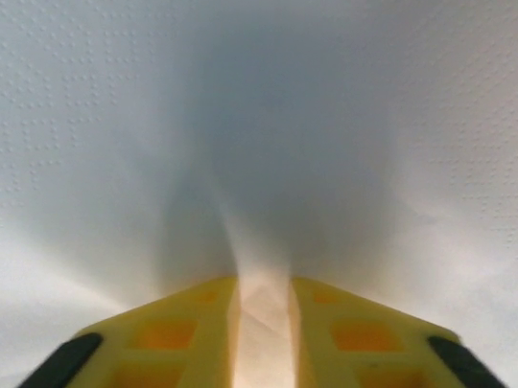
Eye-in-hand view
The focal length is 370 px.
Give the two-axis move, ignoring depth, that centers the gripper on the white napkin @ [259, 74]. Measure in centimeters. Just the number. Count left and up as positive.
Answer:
(0.1, 5.2)
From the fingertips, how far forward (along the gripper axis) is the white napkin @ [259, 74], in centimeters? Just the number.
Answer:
1.4
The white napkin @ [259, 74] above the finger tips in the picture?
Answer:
yes
